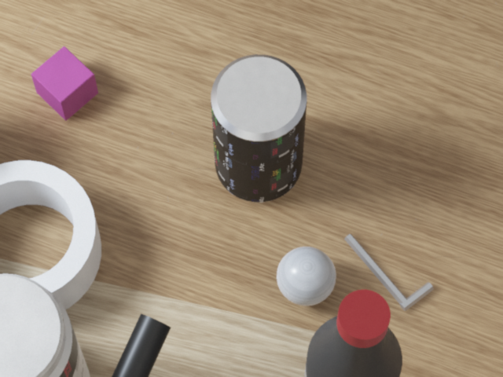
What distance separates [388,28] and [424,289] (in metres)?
0.22

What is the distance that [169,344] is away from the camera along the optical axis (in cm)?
111.6

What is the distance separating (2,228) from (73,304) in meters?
0.08

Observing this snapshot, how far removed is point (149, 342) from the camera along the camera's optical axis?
0.99 meters

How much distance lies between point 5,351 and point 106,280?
0.18 meters

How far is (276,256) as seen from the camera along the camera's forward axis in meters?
1.14

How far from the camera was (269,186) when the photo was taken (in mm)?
1126

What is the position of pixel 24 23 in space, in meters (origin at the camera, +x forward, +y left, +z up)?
(1.215, 0.179, 0.130)

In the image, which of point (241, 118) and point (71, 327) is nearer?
point (71, 327)

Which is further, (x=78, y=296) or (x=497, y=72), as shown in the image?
(x=497, y=72)

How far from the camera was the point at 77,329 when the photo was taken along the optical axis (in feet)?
3.67

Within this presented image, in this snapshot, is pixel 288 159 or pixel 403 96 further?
pixel 403 96

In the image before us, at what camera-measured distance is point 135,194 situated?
3.809ft

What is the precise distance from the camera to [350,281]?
1.14m

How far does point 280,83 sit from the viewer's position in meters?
1.06

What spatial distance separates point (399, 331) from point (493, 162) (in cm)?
15.3

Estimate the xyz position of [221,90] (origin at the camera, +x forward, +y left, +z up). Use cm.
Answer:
(105.8, 2.1, 6.7)
